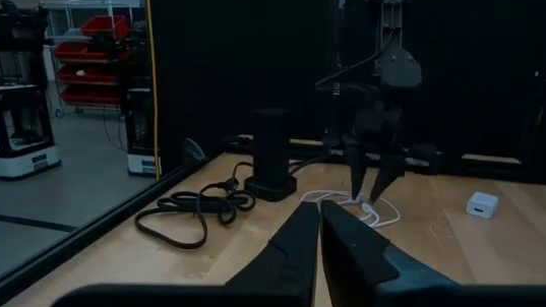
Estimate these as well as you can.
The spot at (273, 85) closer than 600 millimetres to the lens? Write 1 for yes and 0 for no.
0

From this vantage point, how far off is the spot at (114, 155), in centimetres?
332.7 centimetres

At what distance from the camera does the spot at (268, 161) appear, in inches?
22.0 inches

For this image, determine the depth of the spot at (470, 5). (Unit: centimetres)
105.0 centimetres

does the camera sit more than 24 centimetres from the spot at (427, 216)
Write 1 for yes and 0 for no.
1

